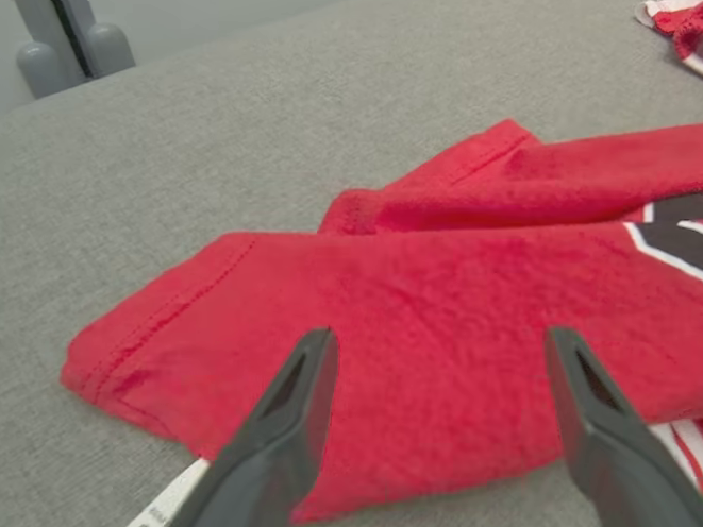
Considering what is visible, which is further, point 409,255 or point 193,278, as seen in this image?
point 193,278

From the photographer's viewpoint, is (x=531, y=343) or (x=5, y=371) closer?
(x=531, y=343)

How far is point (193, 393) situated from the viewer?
7.25 inches

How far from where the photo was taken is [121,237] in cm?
24.4

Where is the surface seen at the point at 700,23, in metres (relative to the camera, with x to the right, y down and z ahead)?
(0.236, -0.165, 0.320)

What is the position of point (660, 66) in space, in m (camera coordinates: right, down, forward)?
(0.217, -0.140, 0.337)

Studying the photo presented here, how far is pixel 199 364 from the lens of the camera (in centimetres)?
18.7

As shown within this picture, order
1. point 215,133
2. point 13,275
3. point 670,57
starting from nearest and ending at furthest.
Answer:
1. point 13,275
2. point 215,133
3. point 670,57

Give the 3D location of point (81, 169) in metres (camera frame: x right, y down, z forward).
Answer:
(-0.128, -0.045, 0.278)

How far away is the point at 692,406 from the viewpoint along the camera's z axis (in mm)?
135

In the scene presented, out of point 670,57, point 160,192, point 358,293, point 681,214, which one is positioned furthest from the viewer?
point 670,57

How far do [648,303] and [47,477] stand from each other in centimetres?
19.4

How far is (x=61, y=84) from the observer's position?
2.032 feet

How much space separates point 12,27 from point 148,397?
0.537 m

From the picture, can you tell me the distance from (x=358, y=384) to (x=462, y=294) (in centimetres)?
4.4

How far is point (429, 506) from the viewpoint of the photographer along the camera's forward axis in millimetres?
171

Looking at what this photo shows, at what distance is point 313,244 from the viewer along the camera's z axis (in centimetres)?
20.2

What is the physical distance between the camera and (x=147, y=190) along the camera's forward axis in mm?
263

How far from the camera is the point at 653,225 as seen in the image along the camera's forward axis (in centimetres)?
14.7

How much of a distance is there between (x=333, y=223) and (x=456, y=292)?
76 millimetres

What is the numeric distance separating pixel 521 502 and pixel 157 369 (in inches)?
5.16

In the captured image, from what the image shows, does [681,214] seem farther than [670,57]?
No

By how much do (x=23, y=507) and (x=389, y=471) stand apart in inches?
4.43
